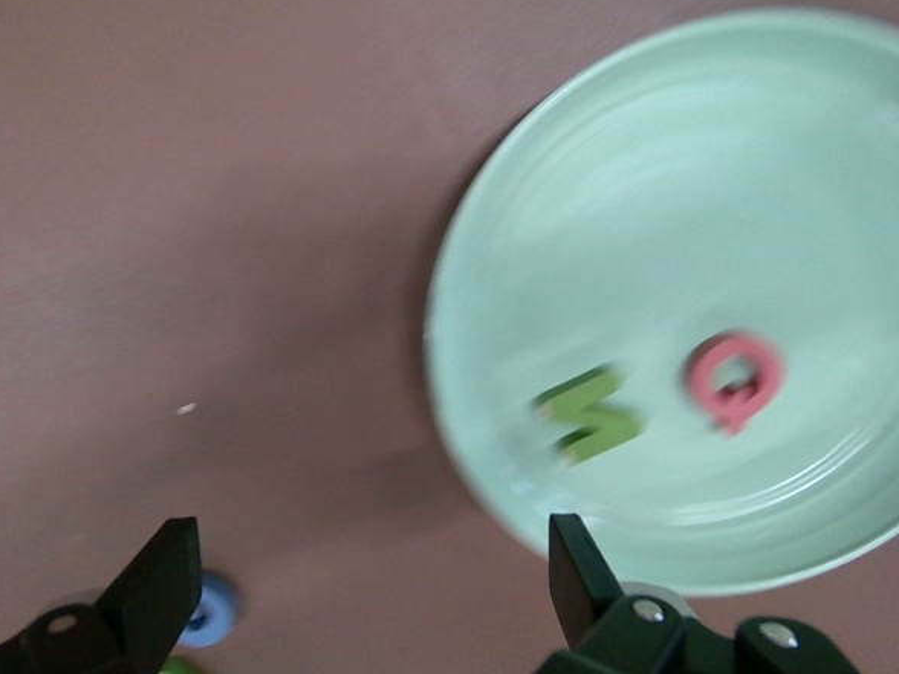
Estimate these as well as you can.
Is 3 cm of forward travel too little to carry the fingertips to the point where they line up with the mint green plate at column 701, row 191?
Yes.
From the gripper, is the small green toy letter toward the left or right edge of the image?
Right.
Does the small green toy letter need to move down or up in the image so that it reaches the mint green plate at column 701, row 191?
Up.
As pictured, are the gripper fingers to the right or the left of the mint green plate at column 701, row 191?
Left.
